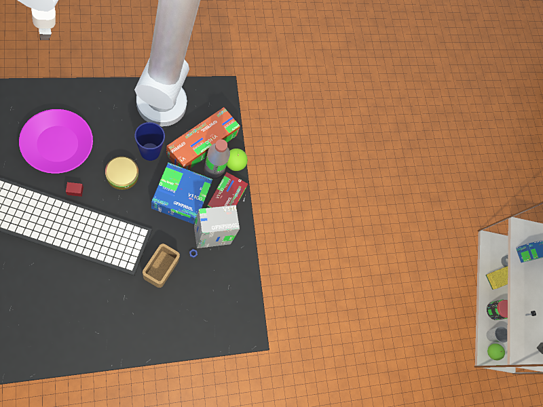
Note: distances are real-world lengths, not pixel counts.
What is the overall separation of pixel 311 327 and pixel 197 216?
1.075 m

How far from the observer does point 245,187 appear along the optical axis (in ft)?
4.968

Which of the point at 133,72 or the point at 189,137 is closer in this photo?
the point at 189,137

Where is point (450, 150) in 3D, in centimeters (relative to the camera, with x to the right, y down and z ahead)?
(86.1, -25.7, 264.4)

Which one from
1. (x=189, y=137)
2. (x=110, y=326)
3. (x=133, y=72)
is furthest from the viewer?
(x=133, y=72)

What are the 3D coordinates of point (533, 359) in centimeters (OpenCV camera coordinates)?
(102.5, 60.9, 214.6)

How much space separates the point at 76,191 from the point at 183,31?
1.730 feet

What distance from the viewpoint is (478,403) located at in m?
2.303

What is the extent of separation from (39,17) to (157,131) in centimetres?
39.3

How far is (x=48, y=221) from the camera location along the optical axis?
1.389 m

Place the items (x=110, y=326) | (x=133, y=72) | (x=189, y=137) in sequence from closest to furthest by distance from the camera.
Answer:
1. (x=110, y=326)
2. (x=189, y=137)
3. (x=133, y=72)

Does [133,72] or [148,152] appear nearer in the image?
[148,152]

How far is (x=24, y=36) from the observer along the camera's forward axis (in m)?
2.374

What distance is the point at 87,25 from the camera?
2451mm

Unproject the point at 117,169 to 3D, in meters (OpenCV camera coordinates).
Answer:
(-0.406, -0.088, 1.445)

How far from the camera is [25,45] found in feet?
7.757

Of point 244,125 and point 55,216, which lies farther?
point 244,125

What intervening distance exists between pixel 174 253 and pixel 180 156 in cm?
26.1

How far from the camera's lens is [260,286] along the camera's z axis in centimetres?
146.7

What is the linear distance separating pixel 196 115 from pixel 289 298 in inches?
39.12

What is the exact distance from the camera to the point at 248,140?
2445mm

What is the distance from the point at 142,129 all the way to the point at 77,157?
193 millimetres

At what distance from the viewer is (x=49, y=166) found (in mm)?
1435
